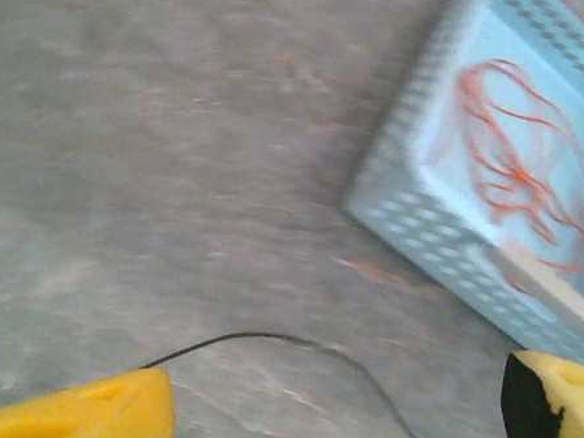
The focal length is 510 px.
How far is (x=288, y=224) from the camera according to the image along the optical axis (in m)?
0.295

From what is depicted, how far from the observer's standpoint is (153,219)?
264 millimetres

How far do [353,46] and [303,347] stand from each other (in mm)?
212

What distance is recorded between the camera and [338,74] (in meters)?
0.345

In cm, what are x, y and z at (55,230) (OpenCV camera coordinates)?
(-10.8, 0.5, 24.4)

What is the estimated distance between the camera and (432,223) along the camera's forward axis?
0.270 metres

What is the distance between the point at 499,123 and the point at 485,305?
0.163 metres

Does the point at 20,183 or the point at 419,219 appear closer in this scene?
the point at 20,183

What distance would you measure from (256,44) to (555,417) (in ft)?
0.963

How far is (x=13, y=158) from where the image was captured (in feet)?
0.805

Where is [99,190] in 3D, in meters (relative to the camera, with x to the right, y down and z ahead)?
(-0.094, -0.014, 0.257)

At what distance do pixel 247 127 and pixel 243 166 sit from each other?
25mm

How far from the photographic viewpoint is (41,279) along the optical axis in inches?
9.29

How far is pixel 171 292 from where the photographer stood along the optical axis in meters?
0.258

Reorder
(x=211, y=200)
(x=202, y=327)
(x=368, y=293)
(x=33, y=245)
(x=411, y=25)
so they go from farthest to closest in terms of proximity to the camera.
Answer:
(x=411, y=25) → (x=368, y=293) → (x=211, y=200) → (x=202, y=327) → (x=33, y=245)

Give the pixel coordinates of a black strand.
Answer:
(300, 340)

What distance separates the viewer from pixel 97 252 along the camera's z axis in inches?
9.80

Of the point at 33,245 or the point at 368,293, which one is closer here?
the point at 33,245
